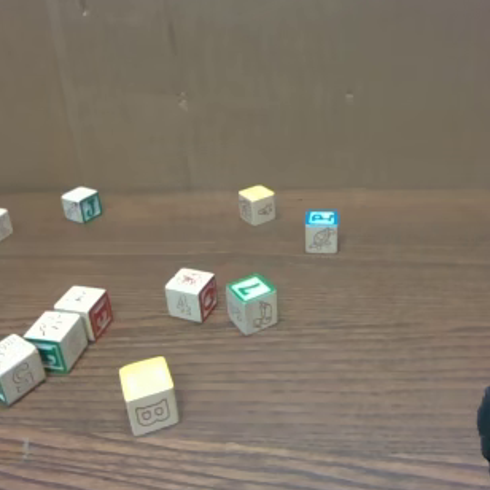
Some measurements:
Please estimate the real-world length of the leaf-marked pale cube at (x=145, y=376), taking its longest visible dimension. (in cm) about 4.1 cm
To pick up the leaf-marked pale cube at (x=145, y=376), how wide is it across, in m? about 0.029 m
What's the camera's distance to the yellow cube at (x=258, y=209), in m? about 0.546 m
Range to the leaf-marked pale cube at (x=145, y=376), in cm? about 31.9 cm
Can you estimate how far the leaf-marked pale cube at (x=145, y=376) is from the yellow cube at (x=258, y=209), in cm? about 26.3 cm
